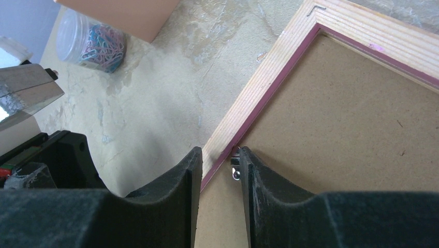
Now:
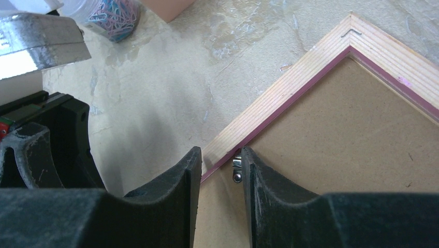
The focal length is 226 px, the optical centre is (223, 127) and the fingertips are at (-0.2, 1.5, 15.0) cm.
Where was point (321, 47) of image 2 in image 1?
[289, 30]
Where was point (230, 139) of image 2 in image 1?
[222, 139]
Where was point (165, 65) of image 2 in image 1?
[156, 82]
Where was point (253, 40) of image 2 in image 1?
[227, 38]
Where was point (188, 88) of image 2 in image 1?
[180, 99]
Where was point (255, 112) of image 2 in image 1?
[240, 108]
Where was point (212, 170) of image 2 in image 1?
[213, 170]
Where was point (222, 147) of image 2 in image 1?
[216, 148]
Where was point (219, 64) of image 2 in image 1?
[202, 69]
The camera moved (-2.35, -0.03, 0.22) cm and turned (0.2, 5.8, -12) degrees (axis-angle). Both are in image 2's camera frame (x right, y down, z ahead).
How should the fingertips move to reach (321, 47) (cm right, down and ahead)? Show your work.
Same point in image 1: (289, 30)
Lens distortion: small
Corrected for the turn = (289, 30) rotated by (-0.2, -5.8, 12) degrees = (283, 47)
Parallax in x = 283 - 321 = -38 px
Pixels from centre = 283 - 223 = 60 px
Depth = (focal length * move right - pixels from centre * move ahead) / parallax = (226 * (-2.35) - 60 * 0.22) / (-38) = (-531.1 - 13.2) / (-38) = -544.3 / (-38) = 14.3 cm
Right of the camera = (x - centre x) * depth / focal length = (321 - 223) * 14.3 / 226 = 6.2 cm
Down from the camera = (y - centre y) * depth / focal length = (47 - 127) * 14.3 / 226 = -5.1 cm
From the fingertips = (right, down, depth) - fingertips = (6.2, -5.1, 14.3) - (-0.2, 1.5, 15.0) = (6.4, -6.6, -0.7) cm
Between the fingers? no
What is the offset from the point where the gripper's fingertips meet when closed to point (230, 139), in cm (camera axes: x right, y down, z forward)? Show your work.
Same point in image 1: (222, 139)
Lens distortion: small
Corrected for the turn = (222, 139) rotated by (-0.2, -5.8, 12) degrees = (197, 137)
Parallax in x = 197 - 230 = -33 px
Pixels from centre = 197 - 223 = -26 px
Depth = (focal length * move right - pixels from centre * move ahead) / parallax = (226 * (-2.35) - (-26) * 0.22) / (-33) = (-531.1 - (-5.72)) / (-33) = -525.38 / (-33) = 15.9 cm
Right of the camera = (x - centre x) * depth / focal length = (230 - 223) * 15.9 / 226 = 0.5 cm
Down from the camera = (y - centre y) * depth / focal length = (139 - 127) * 15.9 / 226 = 0.8 cm
From the fingertips = (right, down, depth) - fingertips = (0.5, 0.8, 15.9) - (-0.2, 1.5, 15.0) = (0.7, -0.7, 0.9) cm
Between the fingers? maybe
